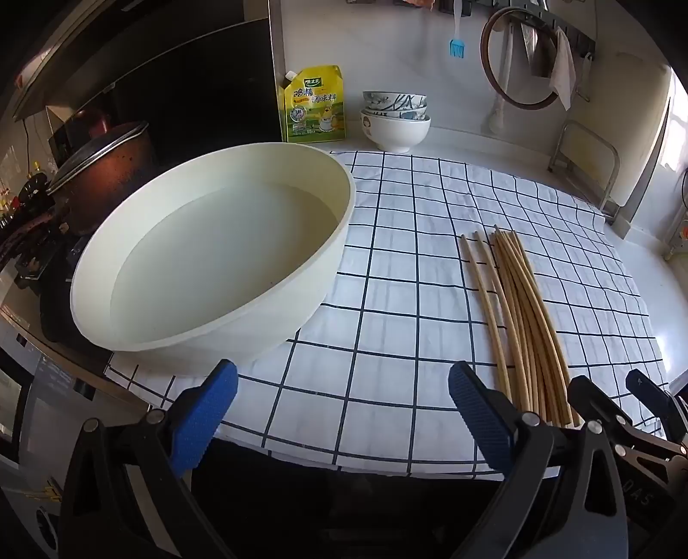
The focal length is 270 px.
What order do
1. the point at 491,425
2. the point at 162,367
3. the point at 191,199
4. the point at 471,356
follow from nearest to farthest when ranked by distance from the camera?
1. the point at 491,425
2. the point at 162,367
3. the point at 471,356
4. the point at 191,199

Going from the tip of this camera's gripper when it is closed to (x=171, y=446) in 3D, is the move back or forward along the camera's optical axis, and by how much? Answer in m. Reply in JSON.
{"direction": "back", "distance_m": 0.077}

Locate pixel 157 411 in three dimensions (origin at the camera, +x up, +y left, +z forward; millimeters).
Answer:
(-40, 61, 64)

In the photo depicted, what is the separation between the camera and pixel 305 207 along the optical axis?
277 millimetres

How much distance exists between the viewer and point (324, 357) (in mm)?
192

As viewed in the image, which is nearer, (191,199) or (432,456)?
(432,456)

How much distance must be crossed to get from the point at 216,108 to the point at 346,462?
0.601 meters

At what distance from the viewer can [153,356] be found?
115 mm

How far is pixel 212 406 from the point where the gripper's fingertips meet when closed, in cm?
6.9

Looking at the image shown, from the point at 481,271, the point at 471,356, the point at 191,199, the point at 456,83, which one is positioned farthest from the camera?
the point at 456,83

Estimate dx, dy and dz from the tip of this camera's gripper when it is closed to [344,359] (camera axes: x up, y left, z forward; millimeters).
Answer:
(-17, -1, 60)

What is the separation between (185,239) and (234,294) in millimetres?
117

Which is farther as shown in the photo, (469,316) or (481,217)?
(481,217)

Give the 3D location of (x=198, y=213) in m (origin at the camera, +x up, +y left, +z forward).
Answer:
(0.093, 0.181, 0.284)

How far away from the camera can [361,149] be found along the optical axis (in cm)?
46.3

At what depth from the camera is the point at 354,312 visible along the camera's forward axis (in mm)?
218

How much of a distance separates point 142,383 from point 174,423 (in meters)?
0.166

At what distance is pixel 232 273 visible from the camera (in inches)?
8.62

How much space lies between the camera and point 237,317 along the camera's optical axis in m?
0.122

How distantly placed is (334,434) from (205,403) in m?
0.103

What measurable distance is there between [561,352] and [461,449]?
12.7 centimetres

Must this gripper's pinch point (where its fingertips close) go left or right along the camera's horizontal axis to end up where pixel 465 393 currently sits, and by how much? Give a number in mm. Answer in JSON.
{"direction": "right", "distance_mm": 47}

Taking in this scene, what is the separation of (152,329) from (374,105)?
1.489 feet

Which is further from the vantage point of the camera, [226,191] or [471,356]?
[226,191]

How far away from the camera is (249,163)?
0.983 feet

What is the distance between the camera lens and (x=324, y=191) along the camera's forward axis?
27.2 centimetres

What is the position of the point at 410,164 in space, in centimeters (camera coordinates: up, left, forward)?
(20.4, -11.0, 38.7)
